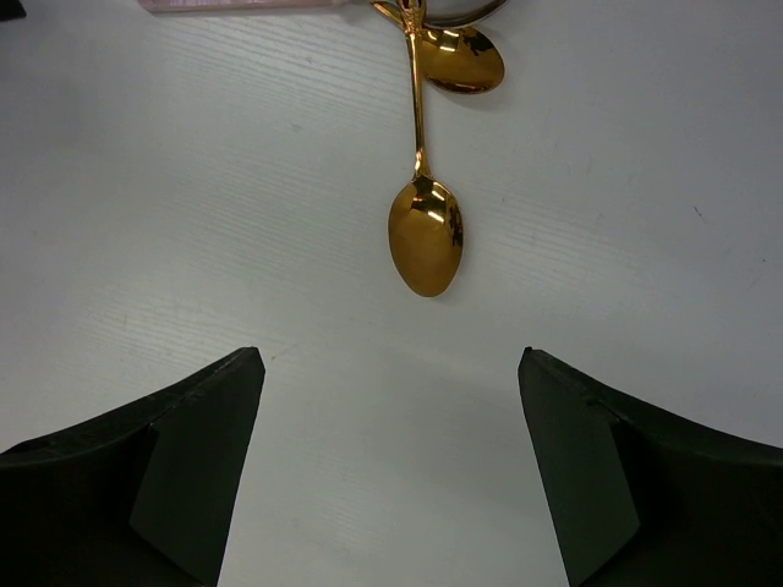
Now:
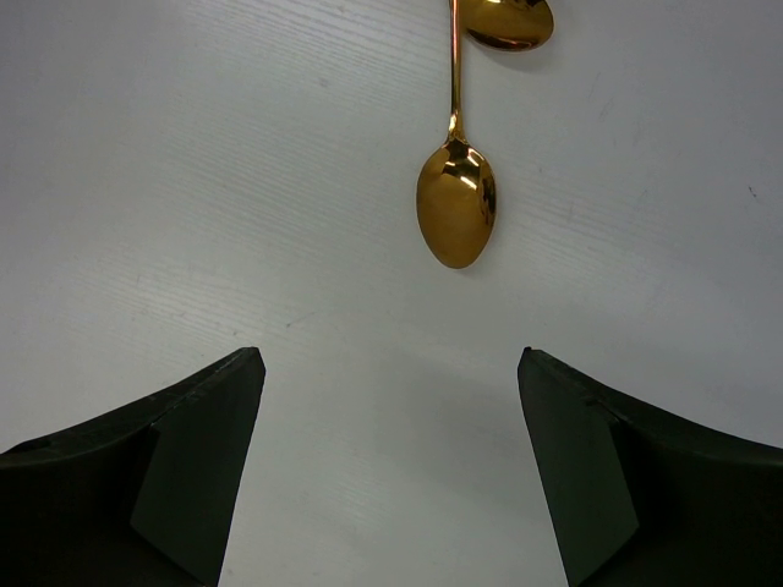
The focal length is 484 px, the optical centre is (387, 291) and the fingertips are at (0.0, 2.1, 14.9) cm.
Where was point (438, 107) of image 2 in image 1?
[403, 146]
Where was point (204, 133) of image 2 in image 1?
[185, 180]
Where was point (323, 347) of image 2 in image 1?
[308, 377]
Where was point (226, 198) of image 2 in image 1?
[208, 240]
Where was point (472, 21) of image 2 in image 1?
[431, 68]
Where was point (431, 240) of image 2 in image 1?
[404, 271]
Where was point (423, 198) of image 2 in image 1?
[395, 232]
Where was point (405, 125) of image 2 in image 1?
[374, 164]
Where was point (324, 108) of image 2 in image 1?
[298, 151]
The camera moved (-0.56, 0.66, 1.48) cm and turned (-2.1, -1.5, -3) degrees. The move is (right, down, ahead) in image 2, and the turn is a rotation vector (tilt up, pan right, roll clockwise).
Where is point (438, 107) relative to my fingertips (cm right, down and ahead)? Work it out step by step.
In image 1: (403, 146)
Lens distortion: small
With the camera's turn undone = (403, 146) rotated by (2.1, 1.5, 3) degrees = (424, 128)
Parallax in y = 128 - 107 = 21 px
Pixels from centre = 128 - 291 = -163 px
Depth = (focal length · move down - pixels from centre · move ahead) / parallax = (484 · 0.66 - (-163) · 1.48) / 21 = (319.44 - (-241.24)) / 21 = 560.68 / 21 = 26.7 cm
Right of the camera = (x - centre x) · depth / focal length = (438 - 387) · 26.7 / 484 = 2.8 cm
Down from the camera = (y - centre y) · depth / focal length = (107 - 291) · 26.7 / 484 = -10.2 cm
From the fingertips = (right, down, depth) - fingertips = (2.8, -10.2, 26.7) - (0.0, 2.1, 14.9) = (2.8, -12.3, 11.8) cm
Between the fingers? no
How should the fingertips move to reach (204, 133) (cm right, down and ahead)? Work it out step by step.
In image 1: (185, 180)
Lens distortion: small
With the camera's turn undone = (185, 180) rotated by (2.1, 1.5, 3) degrees = (204, 152)
Parallax in y = 152 - 133 = 19 px
Pixels from centre = 152 - 291 = -139 px
Depth = (focal length · move down - pixels from centre · move ahead) / parallax = (484 · 0.66 - (-139) · 1.48) / 19 = (319.44 - (-205.72)) / 19 = 525.16 / 19 = 27.6 cm
Right of the camera = (x - centre x) · depth / focal length = (204 - 387) · 27.6 / 484 = -10.4 cm
Down from the camera = (y - centre y) · depth / focal length = (133 - 291) · 27.6 / 484 = -9.0 cm
From the fingertips = (right, down, depth) - fingertips = (-10.4, -9.0, 27.6) - (0.0, 2.1, 14.9) = (-10.4, -11.1, 12.7) cm
Between the fingers? no
